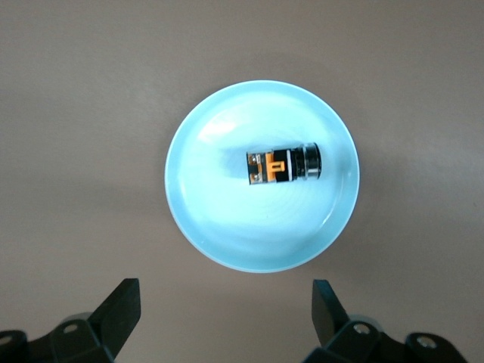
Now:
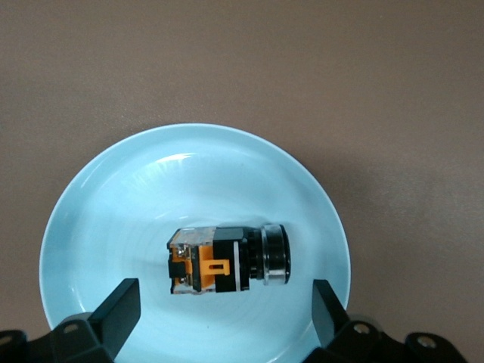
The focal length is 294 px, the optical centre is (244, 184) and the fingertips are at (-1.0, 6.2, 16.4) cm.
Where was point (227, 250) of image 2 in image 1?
[283, 155]
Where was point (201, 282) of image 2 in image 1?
[267, 176]
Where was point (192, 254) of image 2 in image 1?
[261, 159]
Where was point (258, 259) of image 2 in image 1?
[301, 162]
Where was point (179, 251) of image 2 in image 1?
[253, 158]
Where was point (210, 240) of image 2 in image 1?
[271, 151]
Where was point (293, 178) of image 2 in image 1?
[320, 113]
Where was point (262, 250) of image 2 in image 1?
[304, 157]
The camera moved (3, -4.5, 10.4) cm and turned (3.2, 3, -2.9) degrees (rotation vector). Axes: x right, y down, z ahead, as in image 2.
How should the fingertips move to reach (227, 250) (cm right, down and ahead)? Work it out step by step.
In image 1: (283, 155)
Lens distortion: small
Corrected for the turn = (283, 155) rotated by (-3.2, -3, 2.9) degrees = (268, 173)
Disparity in y = 173 - 250 = -77 px
Pixels from centre = 173 - 184 = -11 px
Depth = (focal length * move down - pixels from centre * move ahead) / disparity = (294 * (-4.5) - (-11) * 10.4) / (-77) = (-1323 - (-114.4)) / (-77) = -1208.6 / (-77) = 15.7 cm
Right of the camera = (x - centre x) * depth / focal length = (227 - 244) * 15.7 / 294 = -0.9 cm
Down from the camera = (y - centre y) * depth / focal length = (250 - 184) * 15.7 / 294 = 3.5 cm
From the fingertips = (right, down, depth) - fingertips = (-0.9, 3.5, 15.7) - (-1.0, 6.2, 16.4) = (0.1, -2.7, -0.7) cm
Would closing now pinch that exact spot? no
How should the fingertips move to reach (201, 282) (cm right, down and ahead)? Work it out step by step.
In image 1: (267, 176)
Lens distortion: small
Corrected for the turn = (267, 176) rotated by (-3.2, -3, 2.9) degrees = (252, 193)
Disparity in y = 193 - 282 = -89 px
Pixels from centre = 193 - 184 = 9 px
Depth = (focal length * move down - pixels from centre * move ahead) / disparity = (294 * (-4.5) - 9 * 10.4) / (-89) = (-1323 - 93.6) / (-89) = -1416.6 / (-89) = 15.9 cm
Right of the camera = (x - centre x) * depth / focal length = (201 - 244) * 15.9 / 294 = -2.3 cm
Down from the camera = (y - centre y) * depth / focal length = (282 - 184) * 15.9 / 294 = 5.3 cm
From the fingertips = (right, down, depth) - fingertips = (-2.3, 5.3, 15.9) - (-1.0, 6.2, 16.4) = (-1.3, -0.9, -0.5) cm
Would closing now pinch that exact spot? maybe
